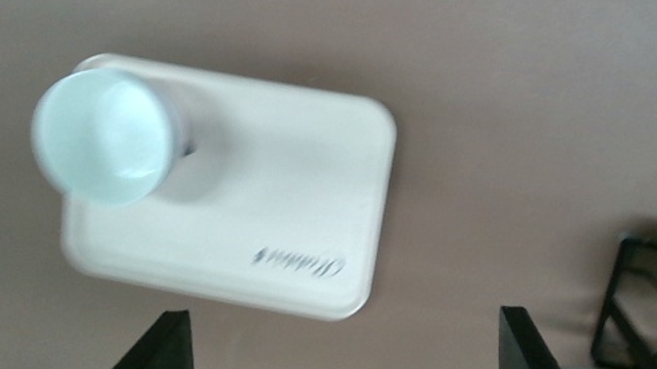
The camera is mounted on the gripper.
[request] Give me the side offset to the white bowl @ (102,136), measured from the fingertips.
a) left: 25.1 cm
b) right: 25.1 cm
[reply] a
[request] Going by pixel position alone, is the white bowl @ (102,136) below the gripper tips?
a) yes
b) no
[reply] b
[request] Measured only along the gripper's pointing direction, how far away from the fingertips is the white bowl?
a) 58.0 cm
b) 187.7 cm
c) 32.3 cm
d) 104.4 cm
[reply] c
